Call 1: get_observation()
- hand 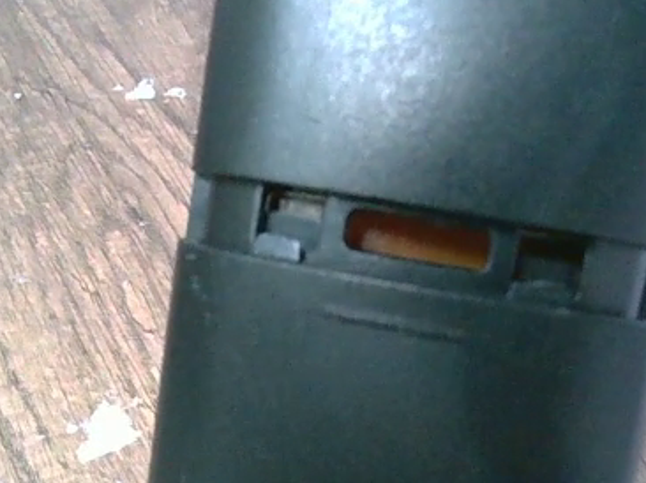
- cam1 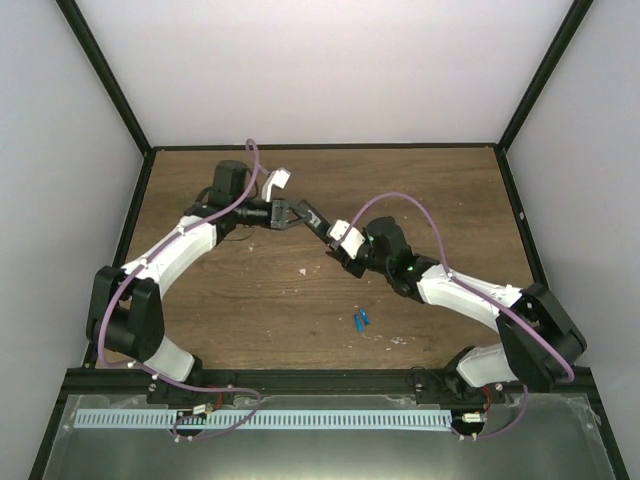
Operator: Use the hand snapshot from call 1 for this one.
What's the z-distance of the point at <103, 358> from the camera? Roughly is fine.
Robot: Roughly 240 mm.
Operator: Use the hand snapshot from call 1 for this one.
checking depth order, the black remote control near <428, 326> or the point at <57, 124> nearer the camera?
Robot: The black remote control near <428, 326> is nearer.
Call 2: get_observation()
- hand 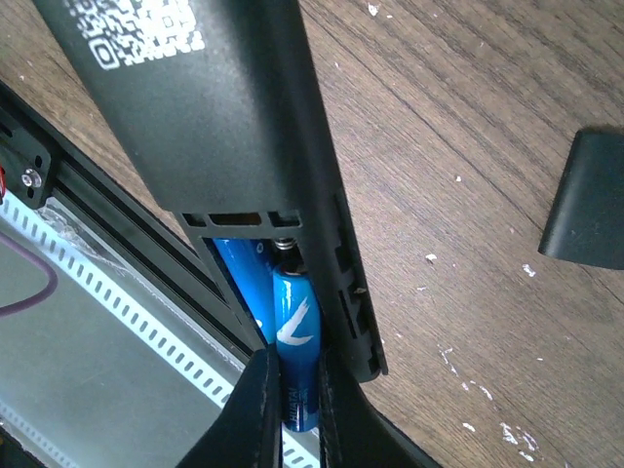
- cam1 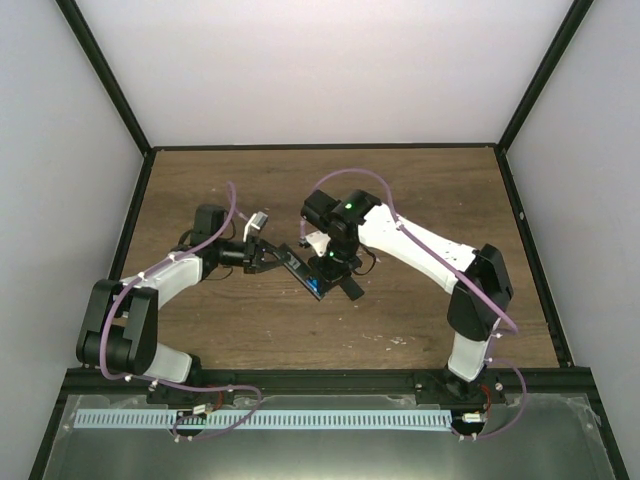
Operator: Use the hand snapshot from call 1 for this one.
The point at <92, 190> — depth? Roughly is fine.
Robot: It's 282 mm away.
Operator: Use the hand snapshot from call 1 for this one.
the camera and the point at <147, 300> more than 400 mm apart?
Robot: No.
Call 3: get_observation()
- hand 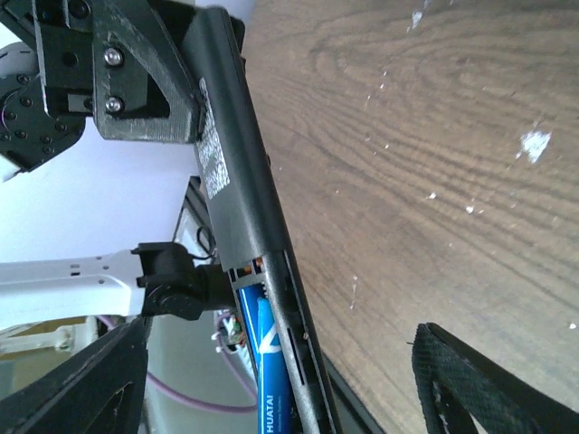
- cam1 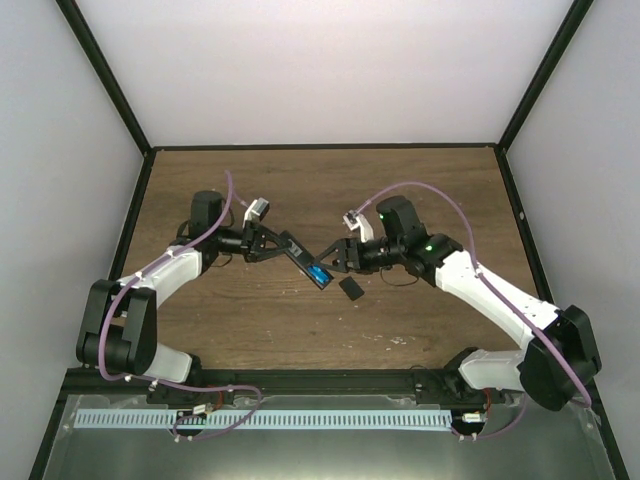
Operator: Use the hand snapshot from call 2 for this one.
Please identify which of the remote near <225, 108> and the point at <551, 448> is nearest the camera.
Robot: The nearer one is the remote near <225, 108>.
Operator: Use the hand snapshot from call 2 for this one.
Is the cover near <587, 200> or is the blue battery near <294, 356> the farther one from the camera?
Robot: the cover
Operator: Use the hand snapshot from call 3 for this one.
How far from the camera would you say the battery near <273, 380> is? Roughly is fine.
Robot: 107 mm, roughly.
